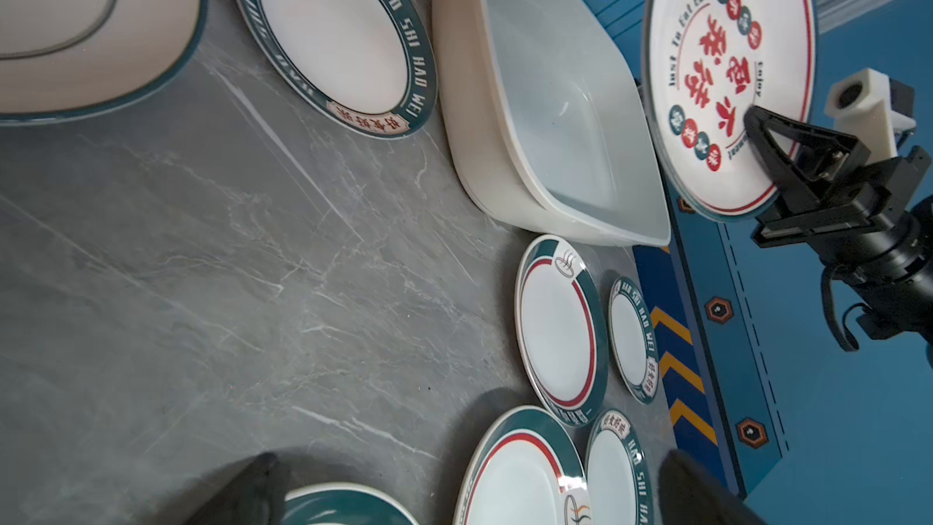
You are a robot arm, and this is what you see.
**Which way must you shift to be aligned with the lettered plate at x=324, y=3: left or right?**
Left, that's it.

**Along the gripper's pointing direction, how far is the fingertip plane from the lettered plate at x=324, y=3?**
Roughly 12.2 in ahead of the tips.

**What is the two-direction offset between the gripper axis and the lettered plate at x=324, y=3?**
You'd move 4.5 in to the left and 4.4 in up.

